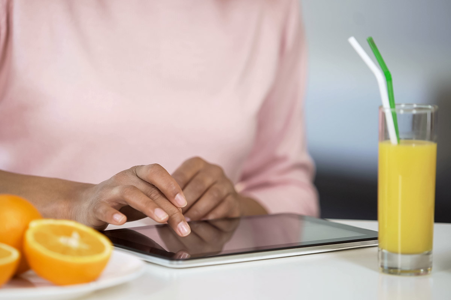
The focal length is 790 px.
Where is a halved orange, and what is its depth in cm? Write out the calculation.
Position in the image: (65, 251)
Edges: (24, 241), (107, 261)
Apparent size = √((107 - 24)² + (261 - 241)²) = 85 px
Actual size ≈ 6.4 cm
Distance from the camera = focal length · actual size / apparent size = 790 · 6.4 / 85 = 59.5 cm
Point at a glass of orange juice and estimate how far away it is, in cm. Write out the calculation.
Position in the image: (407, 190)
Edges: (403, 274), (410, 104)
Apparent size = √((410 - 403)² + (274 - 104)²) = 170 px
Actual size ≈ 14.4 cm
Distance from the camera = focal length · actual size / apparent size = 790 · 14.4 / 170 = 66.9 cm
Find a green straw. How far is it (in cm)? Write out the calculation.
Position in the image: (388, 81)
Edges: (370, 36), (398, 143)
Apparent size = √((398 - 370)² + (143 - 36)²) = 111 px
Actual size ≈ 9.5 cm
Distance from the camera = focal length · actual size / apparent size = 790 · 9.5 / 111 = 67.6 cm
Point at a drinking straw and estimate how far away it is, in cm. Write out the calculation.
Position in the image: (380, 85)
Edges: (353, 36), (397, 143)
Apparent size = √((397 - 353)² + (143 - 36)²) = 116 px
Actual size ≈ 9.9 cm
Distance from the camera = focal length · actual size / apparent size = 790 · 9.9 / 116 = 67.4 cm
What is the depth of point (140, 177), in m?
0.805
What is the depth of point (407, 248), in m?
0.661
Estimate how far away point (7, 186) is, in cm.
94.3
